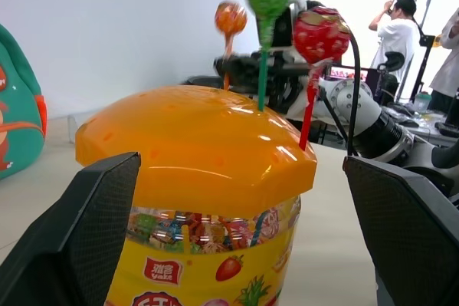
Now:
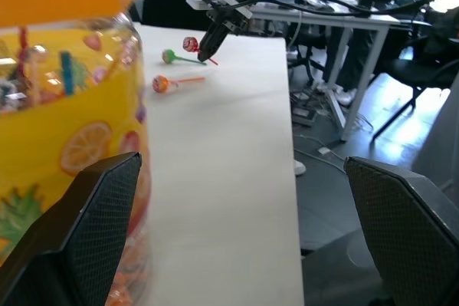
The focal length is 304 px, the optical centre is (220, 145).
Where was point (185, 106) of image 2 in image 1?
hidden
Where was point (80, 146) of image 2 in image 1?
[282, 256]
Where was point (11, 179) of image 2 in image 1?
[258, 272]
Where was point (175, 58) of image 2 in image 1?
hidden
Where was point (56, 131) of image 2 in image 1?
[278, 248]
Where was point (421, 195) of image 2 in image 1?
on the gripper
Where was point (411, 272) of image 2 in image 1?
on the gripper
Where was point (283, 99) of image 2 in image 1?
hidden
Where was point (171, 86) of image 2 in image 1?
hidden
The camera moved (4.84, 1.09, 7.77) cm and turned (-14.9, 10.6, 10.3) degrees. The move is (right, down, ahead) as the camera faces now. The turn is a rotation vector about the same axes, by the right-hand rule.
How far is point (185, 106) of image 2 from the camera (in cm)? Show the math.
Match in image 1: hidden, so can't triangulate
Estimated depth ≈ 45.2 cm
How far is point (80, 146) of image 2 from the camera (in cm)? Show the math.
Match in image 1: (282, 256)
Lens distortion: small
With the camera's turn undone = (282, 256) rotated by (14.9, -10.6, -10.3) degrees = (234, 164)
Disparity in x = 234 - 80 = 154 px
Pixels from centre = 234 - 220 = 14 px
Depth = (focal length · move right - pixels from centre · move ahead) / disparity = (304 · 4.84 - 14 · 7.77) / 154 = (1471.36 - 108.78) / 154 = 1362.58 / 154 = 8.8 cm
